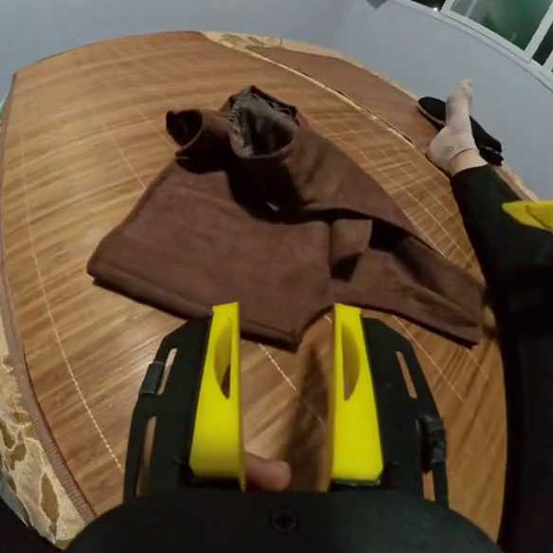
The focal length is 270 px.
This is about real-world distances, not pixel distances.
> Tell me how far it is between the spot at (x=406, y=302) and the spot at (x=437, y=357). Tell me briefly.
Around 7.5 centimeters.
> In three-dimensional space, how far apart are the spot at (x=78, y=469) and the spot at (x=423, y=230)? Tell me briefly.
It comes to 52.7 centimeters.
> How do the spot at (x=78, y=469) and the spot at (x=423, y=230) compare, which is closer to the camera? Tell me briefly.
It's the spot at (x=78, y=469).
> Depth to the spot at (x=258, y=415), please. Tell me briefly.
19.3 centimeters, roughly.
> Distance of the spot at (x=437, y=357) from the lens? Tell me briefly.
Looks like 26.2 centimeters.
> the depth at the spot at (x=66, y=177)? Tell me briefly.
The depth is 29.0 centimeters.
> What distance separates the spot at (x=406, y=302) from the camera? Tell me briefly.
Its depth is about 29.0 centimeters.
